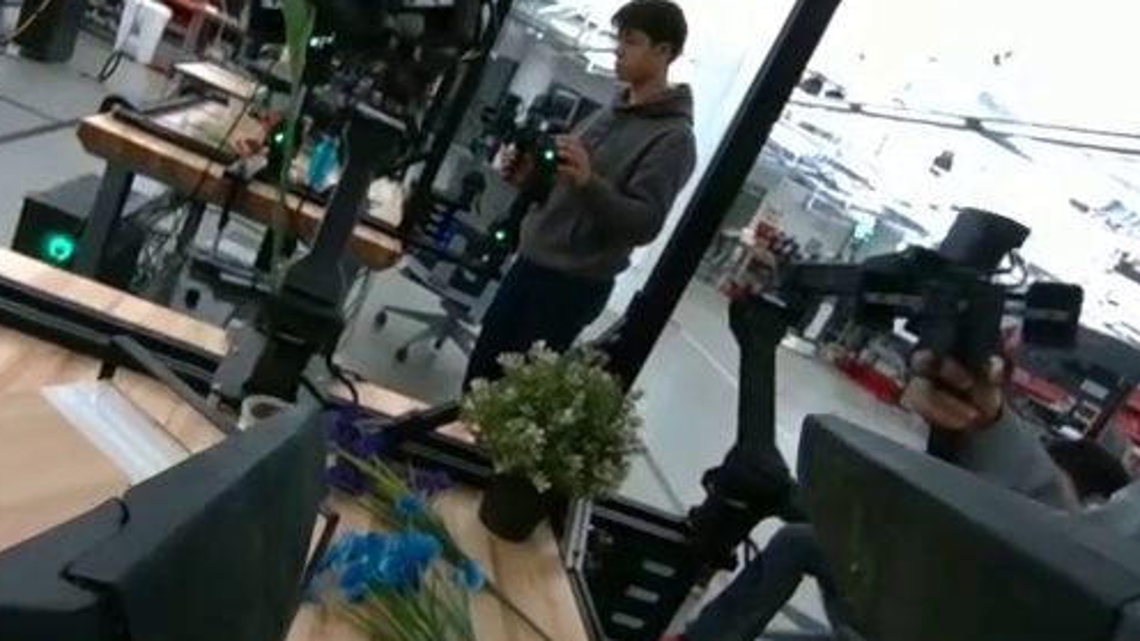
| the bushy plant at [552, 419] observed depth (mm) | 750 |
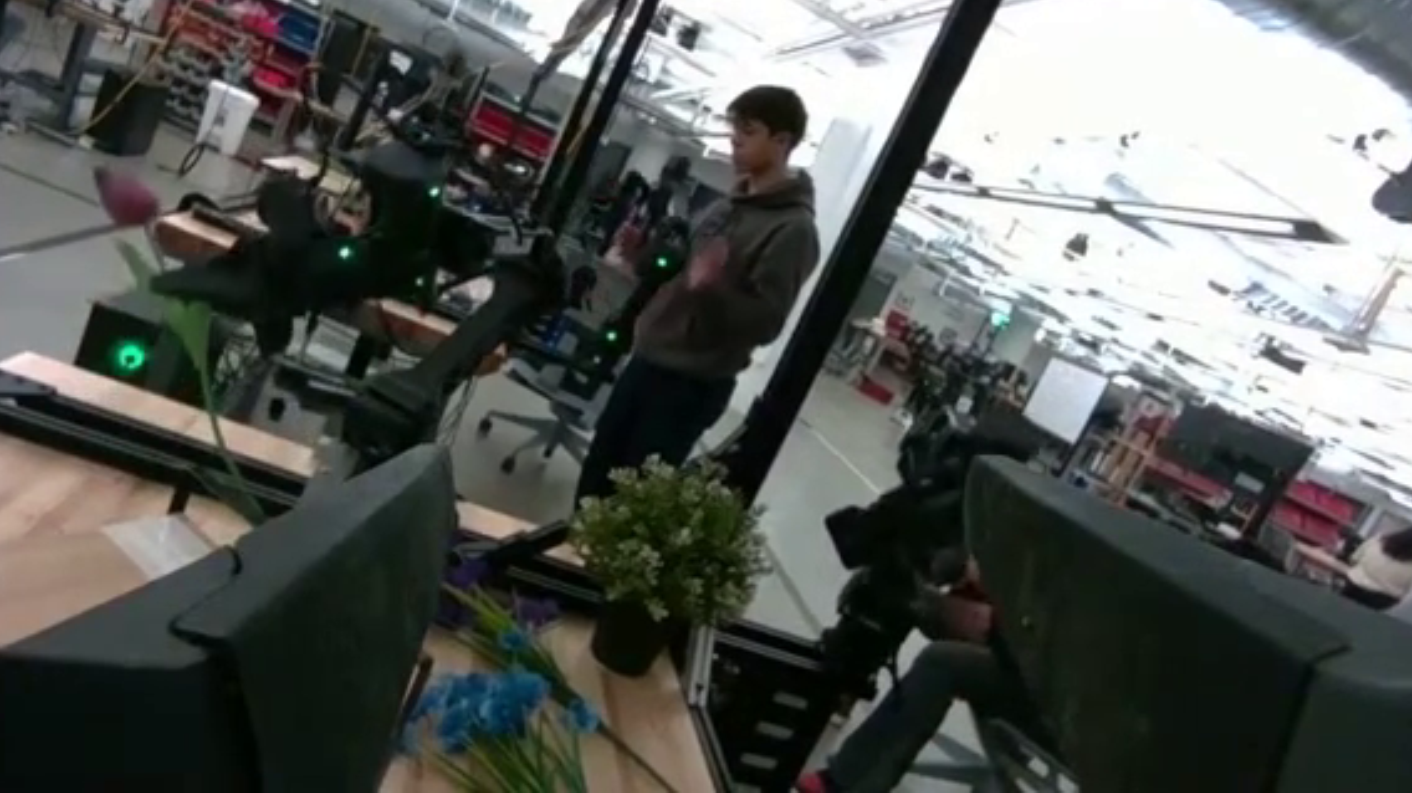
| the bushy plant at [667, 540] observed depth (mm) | 747 |
